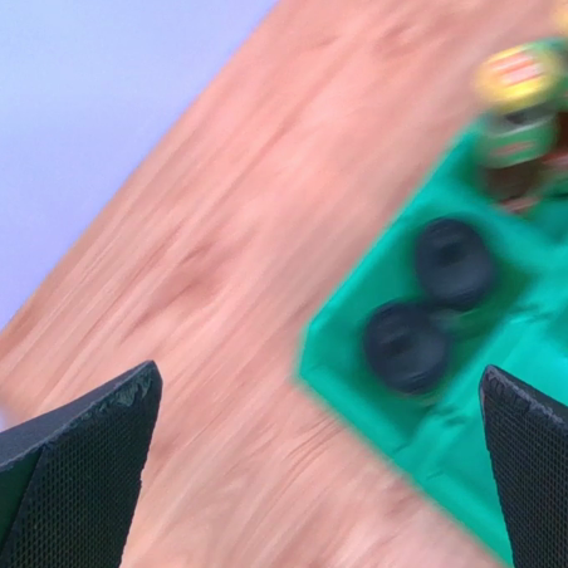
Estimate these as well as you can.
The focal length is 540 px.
Need the left-right offset of the small amber bottle located at [517, 81] wrt the fingertips. [centimeters] Roughly is fine. Answer in JSON. Positive means right. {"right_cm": 10}
How far is the small amber bottle located at [517, 81] beyond where the jaws currently end, along the gripper axis? [centimeters] Roughly is fine. Answer in JSON. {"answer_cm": 20}
